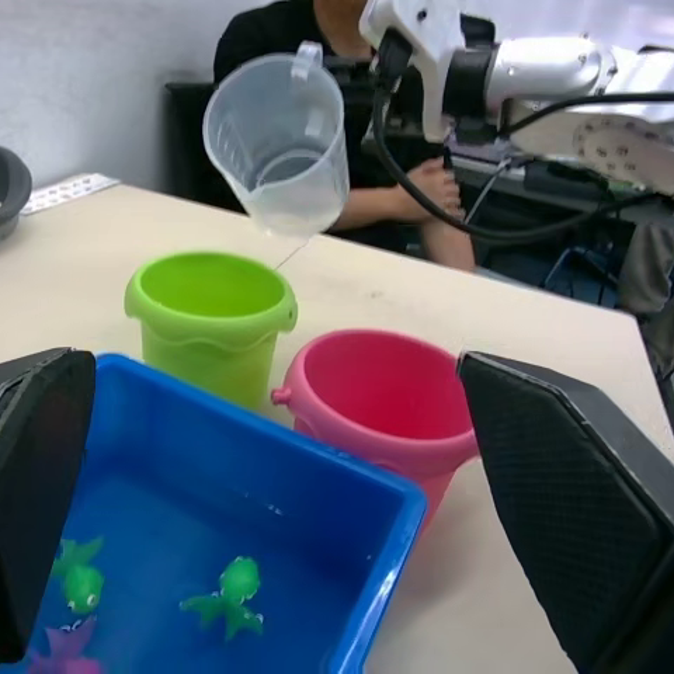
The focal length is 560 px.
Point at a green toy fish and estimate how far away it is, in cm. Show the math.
Location: (240, 582)
Endpoints: (221, 588), (258, 634)
Apparent span = sqrt((258 - 221)**2 + (634 - 588)**2) = 59 px
Real span ~ 2.6 cm
Distance = focal length * real span / apparent span = 560 * 2.6 / 59 = 24.7 cm
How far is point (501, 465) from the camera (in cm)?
8.5
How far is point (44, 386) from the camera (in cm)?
7.5
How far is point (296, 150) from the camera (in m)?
0.42
